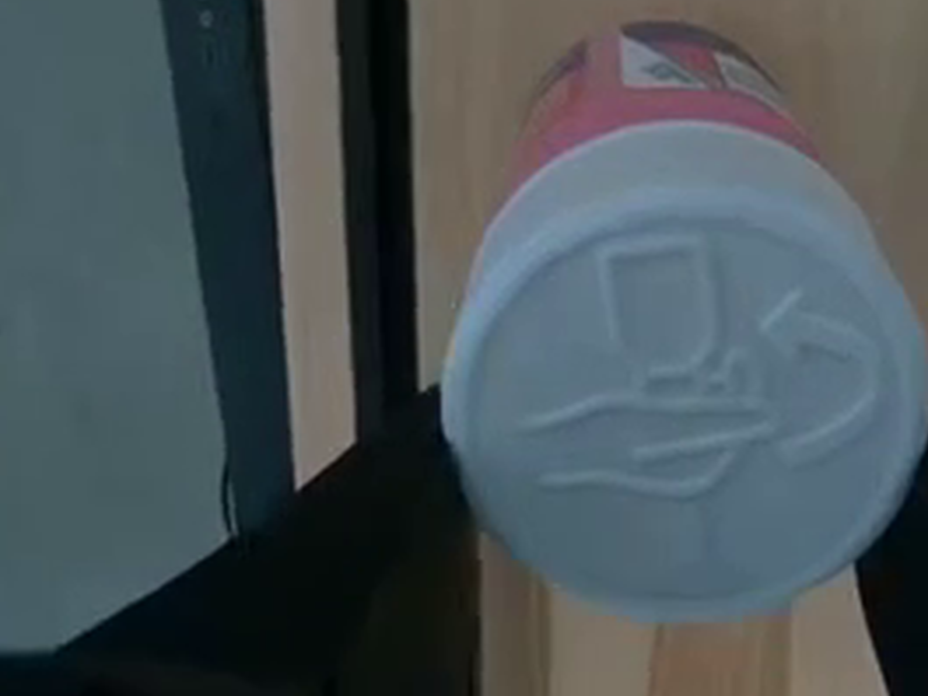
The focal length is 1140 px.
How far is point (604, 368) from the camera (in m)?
0.085
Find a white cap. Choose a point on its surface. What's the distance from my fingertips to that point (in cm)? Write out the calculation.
Where the fingertips would meet: at (679, 447), depth ~ 11.0 cm
White cap: at (688, 375), depth ~ 8.5 cm
Forward = object depth - fingertip depth = 8.5 - 11.0 = -2.5 cm
Right of the fingertips ~ -0.2 cm
Down from the fingertips ~ -1.0 cm
Distance = sqrt(forward**2 + right**2 + down**2) = sqrt((-2.5)**2 + (-0.2)**2 + (-1.0)**2) = 2.7 cm
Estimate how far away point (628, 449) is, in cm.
8.7
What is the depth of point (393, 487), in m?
0.080
